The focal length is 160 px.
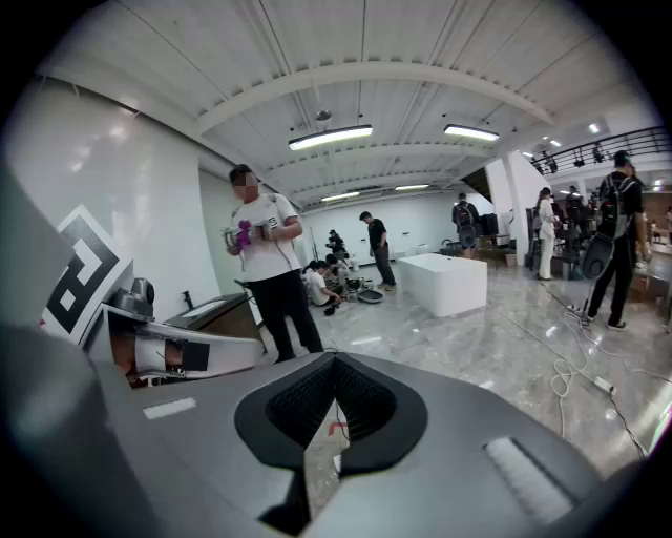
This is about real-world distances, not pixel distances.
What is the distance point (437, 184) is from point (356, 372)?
18.423ft

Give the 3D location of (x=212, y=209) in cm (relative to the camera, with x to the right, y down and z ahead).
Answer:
(-153.7, -77.0, 160.2)

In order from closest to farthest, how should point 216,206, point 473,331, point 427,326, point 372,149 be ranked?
point 473,331 → point 427,326 → point 216,206 → point 372,149

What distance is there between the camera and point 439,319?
141.6cm

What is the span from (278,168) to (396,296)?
2.977 metres

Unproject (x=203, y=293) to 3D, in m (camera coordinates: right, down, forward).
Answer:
(-1.334, 0.221, 1.306)

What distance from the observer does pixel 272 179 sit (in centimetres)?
278.5

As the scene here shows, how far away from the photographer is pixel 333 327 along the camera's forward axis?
5.677 ft

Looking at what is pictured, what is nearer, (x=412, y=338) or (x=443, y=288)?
(x=412, y=338)

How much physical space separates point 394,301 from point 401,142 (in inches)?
115.77

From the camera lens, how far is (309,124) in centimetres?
166.3

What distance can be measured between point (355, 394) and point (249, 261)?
103.7 centimetres

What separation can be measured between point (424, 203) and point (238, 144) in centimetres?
474.9

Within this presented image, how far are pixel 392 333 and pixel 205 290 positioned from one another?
190.6 centimetres

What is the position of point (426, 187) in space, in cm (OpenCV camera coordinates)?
(274.5, -255.8, 411.8)

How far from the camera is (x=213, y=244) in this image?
1.586 m

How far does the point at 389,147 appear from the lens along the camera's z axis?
250.4 cm

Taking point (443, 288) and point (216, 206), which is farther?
point (216, 206)

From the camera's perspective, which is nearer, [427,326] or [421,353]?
[421,353]

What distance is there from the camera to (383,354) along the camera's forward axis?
3.860ft

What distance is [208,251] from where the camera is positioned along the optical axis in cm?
143.7

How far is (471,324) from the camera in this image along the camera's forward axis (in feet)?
3.906

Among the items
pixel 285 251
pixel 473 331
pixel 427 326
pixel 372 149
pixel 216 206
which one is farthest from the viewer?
pixel 372 149
